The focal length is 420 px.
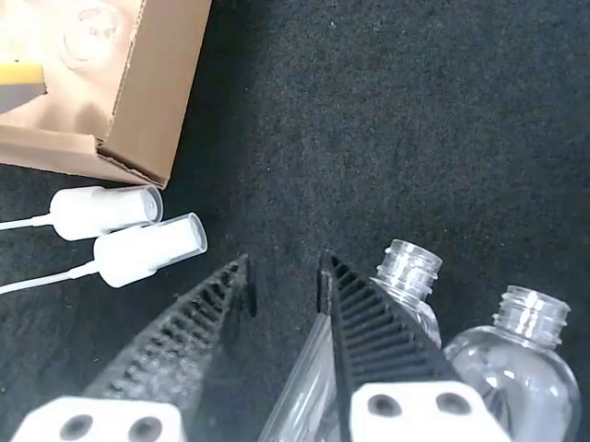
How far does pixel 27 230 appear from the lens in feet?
0.805

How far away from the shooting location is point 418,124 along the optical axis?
22.0 cm

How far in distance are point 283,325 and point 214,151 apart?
0.336 feet

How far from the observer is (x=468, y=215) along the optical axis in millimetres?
208

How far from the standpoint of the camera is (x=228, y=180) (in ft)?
0.755

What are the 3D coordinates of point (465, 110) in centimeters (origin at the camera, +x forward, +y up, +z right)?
(21.7, 5.5, 9.1)

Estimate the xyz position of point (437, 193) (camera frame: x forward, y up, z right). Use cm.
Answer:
(21.2, 1.2, 7.5)

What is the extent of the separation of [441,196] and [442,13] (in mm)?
101

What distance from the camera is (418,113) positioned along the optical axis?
0.725 feet

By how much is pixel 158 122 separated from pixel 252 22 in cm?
8.6

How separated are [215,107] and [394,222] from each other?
0.390 feet

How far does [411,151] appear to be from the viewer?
8.60 inches

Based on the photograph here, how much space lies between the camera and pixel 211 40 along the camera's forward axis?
0.821 ft

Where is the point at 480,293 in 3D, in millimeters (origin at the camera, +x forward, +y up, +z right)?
(202, -37, 92)

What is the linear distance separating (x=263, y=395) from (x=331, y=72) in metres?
0.175

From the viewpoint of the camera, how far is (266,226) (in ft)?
0.726

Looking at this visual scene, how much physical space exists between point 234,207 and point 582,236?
0.564ft

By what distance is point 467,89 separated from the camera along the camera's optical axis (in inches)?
8.60
